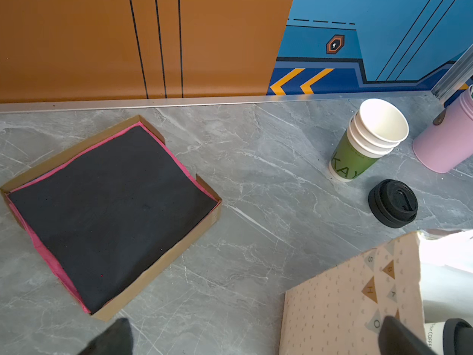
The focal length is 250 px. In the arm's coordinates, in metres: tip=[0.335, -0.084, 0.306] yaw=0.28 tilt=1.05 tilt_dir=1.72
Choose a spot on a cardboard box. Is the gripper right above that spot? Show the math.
Cardboard box: at (104, 314)
Going straight down, the gripper lands at: (210, 352)
Error right in the picture ≈ -0.131 m
Error up in the picture ≈ 0.034 m
Picture right, in the arm's axes = (cos(yaw), sin(yaw)) = (cos(0.28), sin(0.28)) = (0.961, 0.276)
Picture up, in the arm's axes = (-sin(yaw), cos(yaw)) = (-0.276, 0.961)
Move = error right × picture right + error up × picture up = -0.131 × (0.961, 0.276) + 0.034 × (-0.276, 0.961) = (-0.135, -0.003) m
New position = tip + move = (0.335, -0.084) + (-0.135, -0.003) = (0.200, -0.087) m
Length of the move = √((-0.135)² + (-0.003)²) = 0.135 m
Lined up (within 0.02 m)? 0.135 ≥ 0.02, so no
